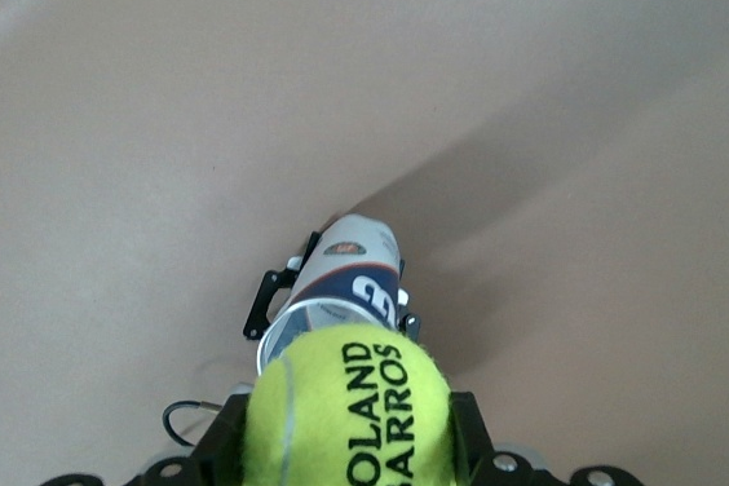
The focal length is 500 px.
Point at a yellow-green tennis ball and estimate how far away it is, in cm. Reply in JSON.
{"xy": [348, 434], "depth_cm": 11.5}
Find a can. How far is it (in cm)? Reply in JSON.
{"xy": [348, 279], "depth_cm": 28.0}
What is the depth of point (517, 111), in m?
0.420
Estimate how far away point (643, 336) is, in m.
0.482
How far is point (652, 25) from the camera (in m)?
0.393
